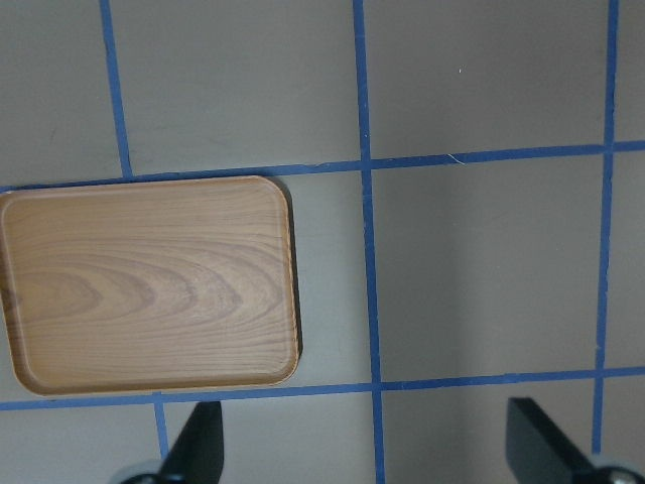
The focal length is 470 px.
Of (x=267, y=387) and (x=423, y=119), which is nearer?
(x=423, y=119)

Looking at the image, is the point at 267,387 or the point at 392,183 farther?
the point at 267,387

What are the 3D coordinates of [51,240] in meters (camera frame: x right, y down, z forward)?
(-0.288, -0.001, 0.488)

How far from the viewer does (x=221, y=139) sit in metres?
0.470

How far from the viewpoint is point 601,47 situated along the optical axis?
1.475 feet

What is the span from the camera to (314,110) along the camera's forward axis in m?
0.463

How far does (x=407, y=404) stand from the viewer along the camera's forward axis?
0.518 m

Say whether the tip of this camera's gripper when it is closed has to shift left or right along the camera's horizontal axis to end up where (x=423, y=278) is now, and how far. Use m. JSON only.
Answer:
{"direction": "right", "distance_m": 0.090}

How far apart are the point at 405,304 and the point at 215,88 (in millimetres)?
294

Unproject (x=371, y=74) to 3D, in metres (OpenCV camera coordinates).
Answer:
(0.043, -0.164, 0.457)

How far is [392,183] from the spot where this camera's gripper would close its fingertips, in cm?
34.0

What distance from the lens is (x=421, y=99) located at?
46.0 cm

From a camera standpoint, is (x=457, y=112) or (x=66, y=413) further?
(x=66, y=413)

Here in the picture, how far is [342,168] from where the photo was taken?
0.473 meters

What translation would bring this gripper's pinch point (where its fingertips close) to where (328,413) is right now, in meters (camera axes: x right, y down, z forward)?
(-0.011, 0.134, 0.360)

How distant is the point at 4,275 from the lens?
49.3 cm

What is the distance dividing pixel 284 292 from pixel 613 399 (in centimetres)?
38.1

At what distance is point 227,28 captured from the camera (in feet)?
1.480

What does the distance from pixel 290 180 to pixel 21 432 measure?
42.1 cm

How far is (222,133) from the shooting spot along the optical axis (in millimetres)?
468

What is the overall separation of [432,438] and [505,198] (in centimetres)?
27.7

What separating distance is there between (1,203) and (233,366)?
295mm

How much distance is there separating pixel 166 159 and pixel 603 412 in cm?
54.5

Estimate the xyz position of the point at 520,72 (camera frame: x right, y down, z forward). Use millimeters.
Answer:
(189, -165, 454)

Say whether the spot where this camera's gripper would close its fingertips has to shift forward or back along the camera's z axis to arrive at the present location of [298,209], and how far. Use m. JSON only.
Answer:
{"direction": "forward", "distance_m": 0.320}
